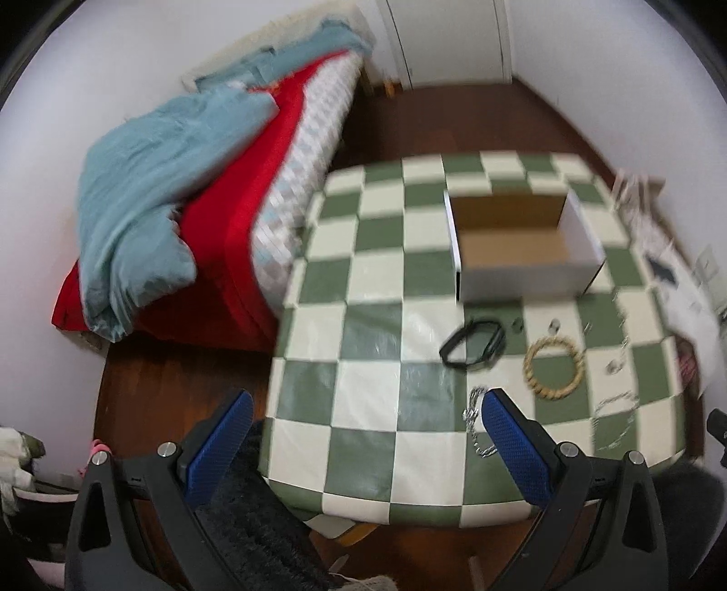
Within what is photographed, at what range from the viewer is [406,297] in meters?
0.347

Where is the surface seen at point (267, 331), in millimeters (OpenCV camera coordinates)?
(-207, 49, 561)

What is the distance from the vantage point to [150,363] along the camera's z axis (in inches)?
41.32

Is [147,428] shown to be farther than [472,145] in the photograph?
No

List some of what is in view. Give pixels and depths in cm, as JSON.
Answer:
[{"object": "checkered counter", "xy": [373, 282], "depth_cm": 37.0}, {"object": "open cardboard box", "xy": [514, 246], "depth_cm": 33.6}]

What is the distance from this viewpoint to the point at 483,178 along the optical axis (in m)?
0.410

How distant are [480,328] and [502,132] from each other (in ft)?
4.661

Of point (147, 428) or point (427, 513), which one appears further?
point (147, 428)

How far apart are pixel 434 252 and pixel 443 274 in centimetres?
3.9

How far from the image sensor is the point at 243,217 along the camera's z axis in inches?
17.92

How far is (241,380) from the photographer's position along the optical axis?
866 mm

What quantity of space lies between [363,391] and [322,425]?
62mm

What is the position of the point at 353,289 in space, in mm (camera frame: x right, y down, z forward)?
(-16, -25, 373)

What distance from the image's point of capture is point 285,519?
259 millimetres

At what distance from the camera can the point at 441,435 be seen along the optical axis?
0.260m

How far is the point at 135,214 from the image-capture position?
42.2cm

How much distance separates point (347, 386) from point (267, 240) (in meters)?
0.294

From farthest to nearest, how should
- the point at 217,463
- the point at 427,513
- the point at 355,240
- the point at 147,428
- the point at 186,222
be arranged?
1. the point at 147,428
2. the point at 186,222
3. the point at 355,240
4. the point at 427,513
5. the point at 217,463
